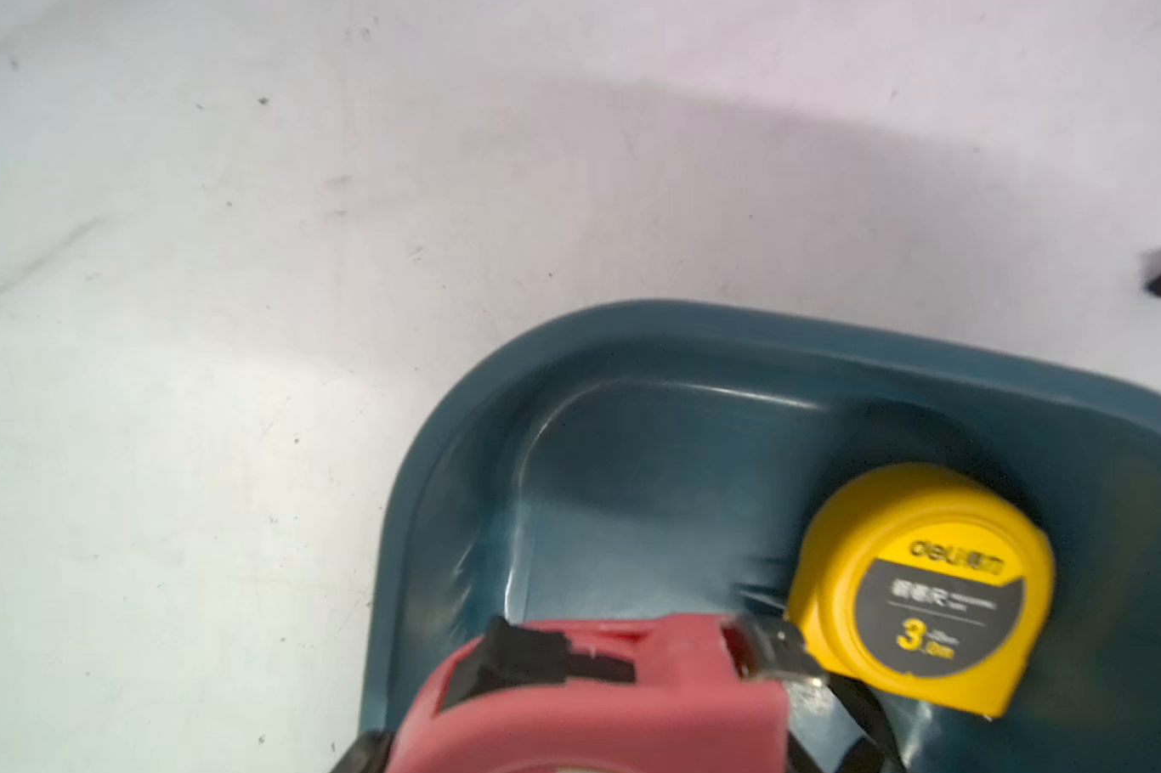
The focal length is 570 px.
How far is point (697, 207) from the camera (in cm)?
14.7
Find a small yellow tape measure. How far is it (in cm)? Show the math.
Position in the image: (919, 604)
Edges: (884, 689), (962, 476)
Apparent span = √((962 − 884)² + (689 − 476)²) = 227 px
Actual span ≈ 5.4 cm
Distance = focal length × actual span / apparent span = 570 × 5.4 / 227 = 13.6 cm
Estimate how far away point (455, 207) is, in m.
0.15
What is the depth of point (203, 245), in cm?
15.6
